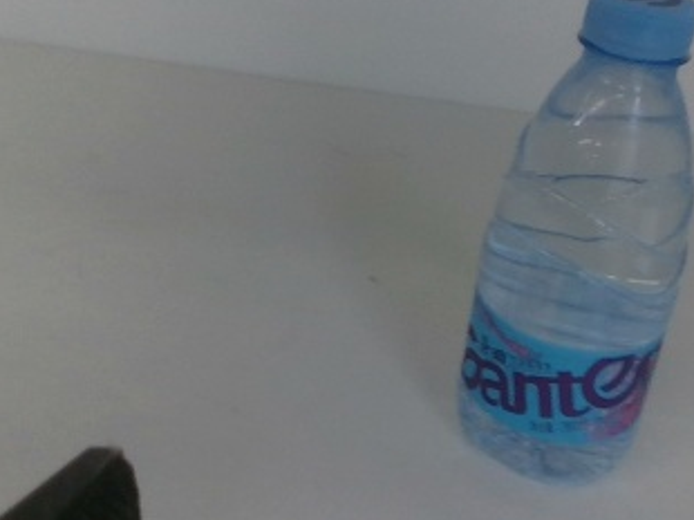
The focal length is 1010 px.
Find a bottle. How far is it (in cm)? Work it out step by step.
Pixel: (585, 236)
Edge pixels: (497, 207), (686, 254)
Size in the image = √((686 - 497)² + (254 - 207)²) = 195 px
Physical size ≈ 5.9 cm
Depth = focal length × physical size / size in the image = 1010 × 5.9 / 195 = 30.6 cm
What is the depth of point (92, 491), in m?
0.10
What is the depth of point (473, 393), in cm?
34.5
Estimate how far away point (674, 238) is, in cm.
30.7
